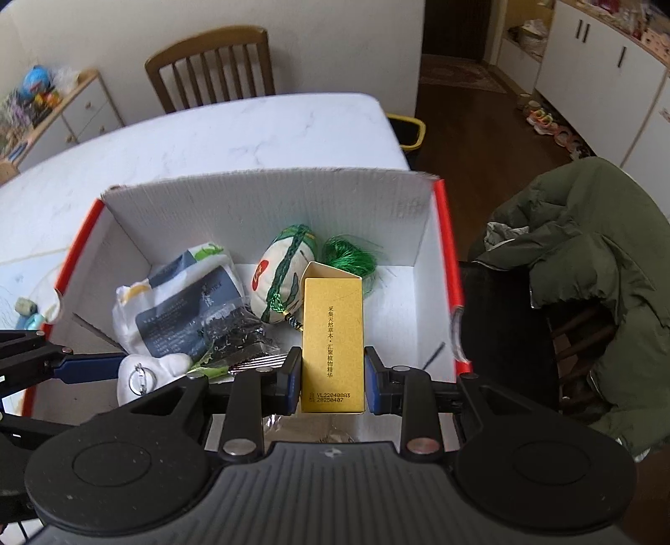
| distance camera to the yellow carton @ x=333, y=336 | 13.3 cm |
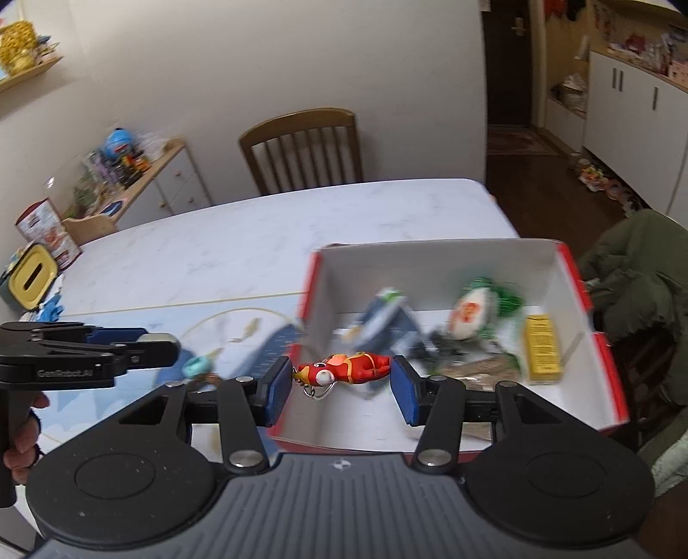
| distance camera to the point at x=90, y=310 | 54.6 cm |
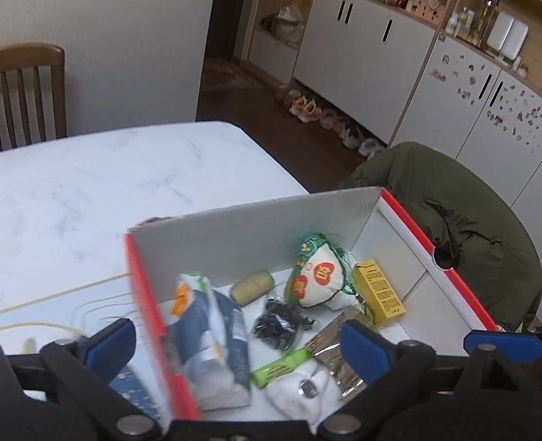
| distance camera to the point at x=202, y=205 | 44.9 cm |
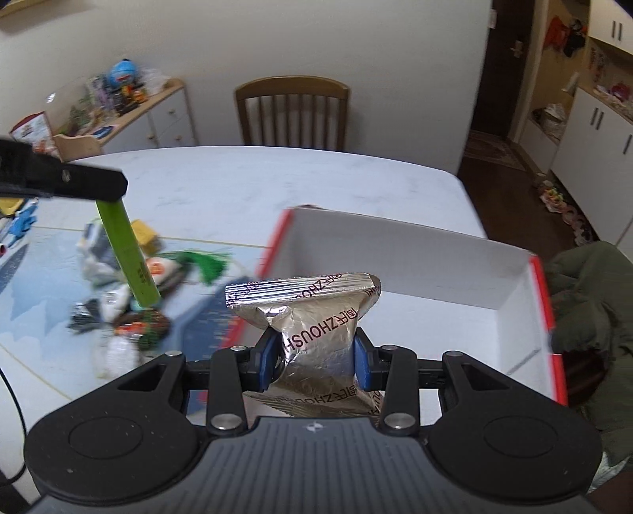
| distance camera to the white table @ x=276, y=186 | 51.2 cm |
